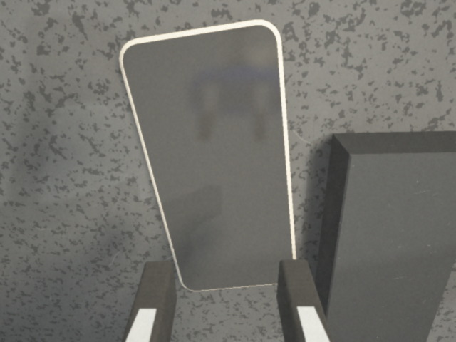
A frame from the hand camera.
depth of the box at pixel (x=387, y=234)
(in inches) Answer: Roughly 6.3 inches
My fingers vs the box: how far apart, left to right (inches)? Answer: Right 3.2 inches
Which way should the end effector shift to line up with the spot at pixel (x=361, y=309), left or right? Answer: Right
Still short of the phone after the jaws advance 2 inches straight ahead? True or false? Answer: True
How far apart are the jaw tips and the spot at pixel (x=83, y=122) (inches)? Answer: Roughly 4.6 inches
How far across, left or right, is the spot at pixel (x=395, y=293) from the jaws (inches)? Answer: Right 3.7 inches
